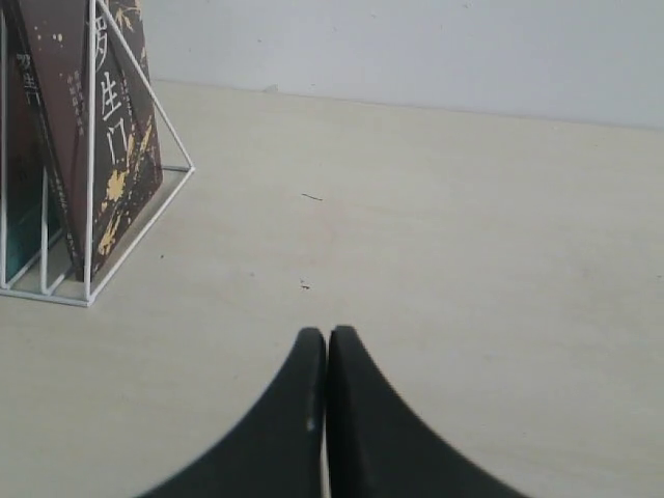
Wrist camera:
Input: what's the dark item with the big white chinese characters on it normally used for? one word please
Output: reading
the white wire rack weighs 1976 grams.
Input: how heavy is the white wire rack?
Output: 1976 grams
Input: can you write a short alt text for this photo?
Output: a dark book with chinese characters stands in a white wire rack on a pale tabletop, with a black gripper in front.
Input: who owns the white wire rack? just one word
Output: unknown
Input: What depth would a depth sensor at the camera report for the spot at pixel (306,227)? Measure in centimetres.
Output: I'd estimate 44.4 centimetres.
